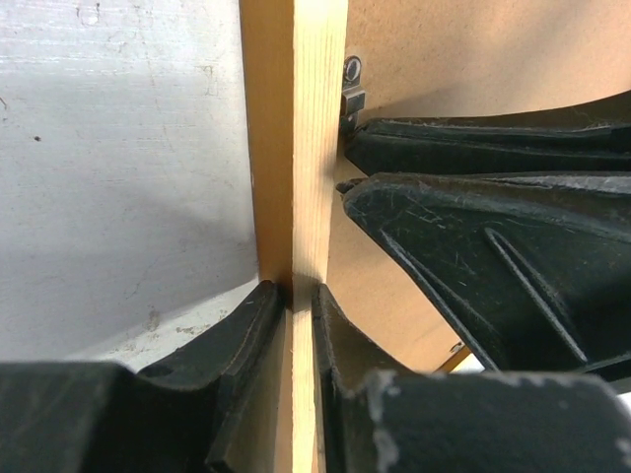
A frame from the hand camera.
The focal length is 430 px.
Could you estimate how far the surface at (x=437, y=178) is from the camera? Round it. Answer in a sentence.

Measured from the camera, the surface at (x=437, y=178) is 11 centimeters away.

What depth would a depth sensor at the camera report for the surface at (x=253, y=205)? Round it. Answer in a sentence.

From the viewpoint of this photo, the surface at (x=253, y=205) is 13 centimeters away.

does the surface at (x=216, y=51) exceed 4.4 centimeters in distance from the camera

Yep

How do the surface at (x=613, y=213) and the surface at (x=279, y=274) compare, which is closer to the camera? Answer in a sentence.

Comparing the surface at (x=613, y=213) and the surface at (x=279, y=274), the smaller distance from the camera belongs to the surface at (x=613, y=213).

